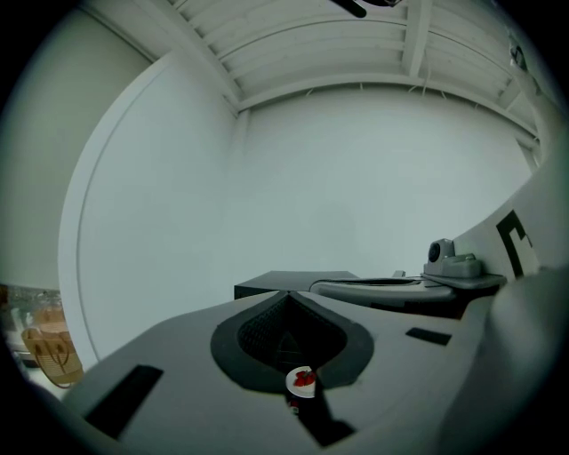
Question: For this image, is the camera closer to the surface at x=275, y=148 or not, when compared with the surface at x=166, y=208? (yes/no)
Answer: no

